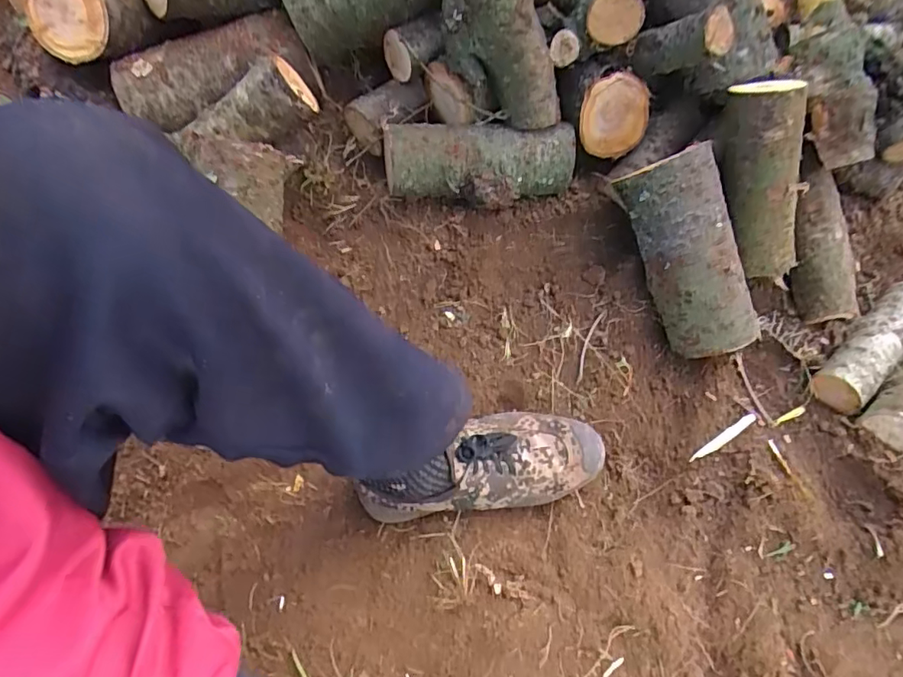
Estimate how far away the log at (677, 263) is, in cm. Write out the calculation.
Opposite edges: (659, 161), (711, 357)
True span ≈ 25.6 cm
Span in pixels = √((711 - 659)² + (357 - 161)²) = 203 px
Focal length ≈ 550 px
Distance from the camera = focal length × true span / span in pixels = 550 × 25.6 / 203 = 69.4 cm
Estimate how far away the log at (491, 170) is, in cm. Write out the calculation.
Opposite edges: (384, 164), (575, 163)
True span ≈ 26.5 cm
Span in pixels = √((575 - 384)² + (164 - 163)²) = 191 px
Distance from the camera = focal length × true span / span in pixels = 550 × 26.5 / 191 = 76.3 cm
